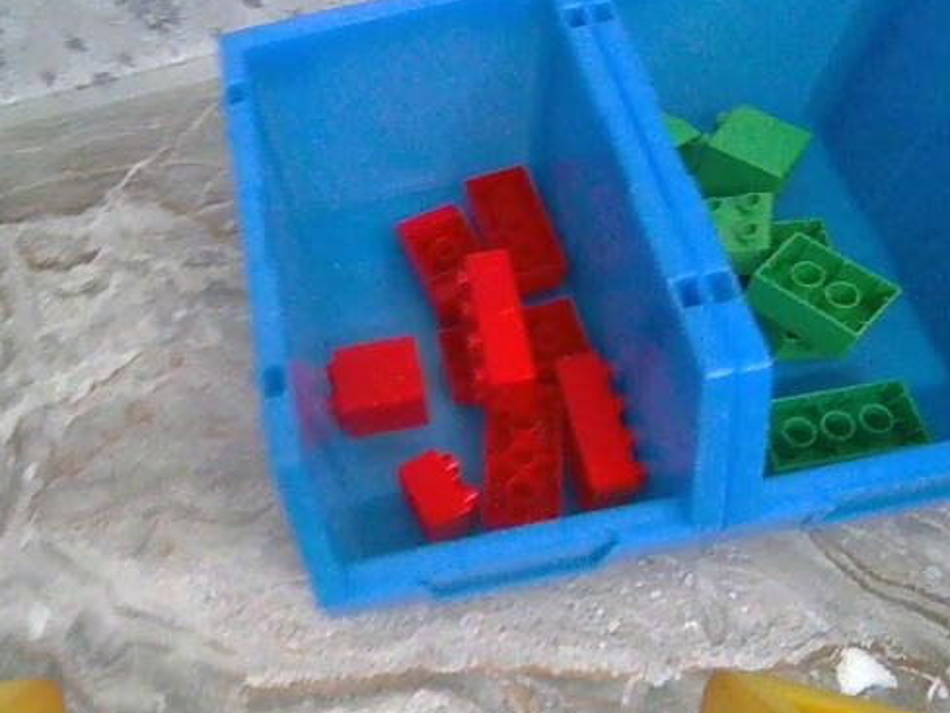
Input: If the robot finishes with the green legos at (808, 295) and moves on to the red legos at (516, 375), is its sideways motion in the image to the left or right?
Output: left
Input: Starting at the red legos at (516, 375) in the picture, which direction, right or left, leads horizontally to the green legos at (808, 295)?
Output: right
